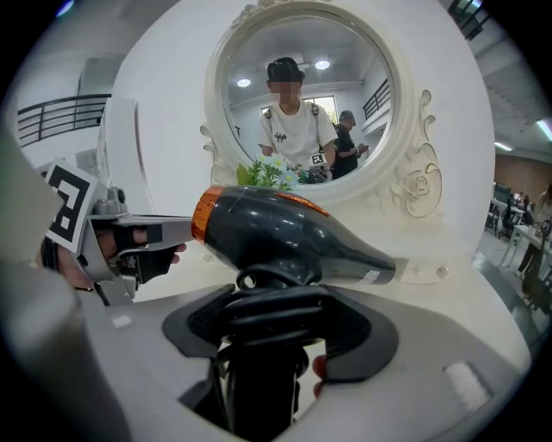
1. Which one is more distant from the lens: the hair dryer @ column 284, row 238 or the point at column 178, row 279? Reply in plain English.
Of the hair dryer @ column 284, row 238 and the point at column 178, row 279, the more remote from the camera is the point at column 178, row 279.
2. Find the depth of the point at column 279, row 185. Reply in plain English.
Seen from the camera, the point at column 279, row 185 lies at a depth of 232 millimeters.
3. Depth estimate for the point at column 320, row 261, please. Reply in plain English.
Relative to the camera, the point at column 320, row 261 sits at a depth of 102 millimeters.
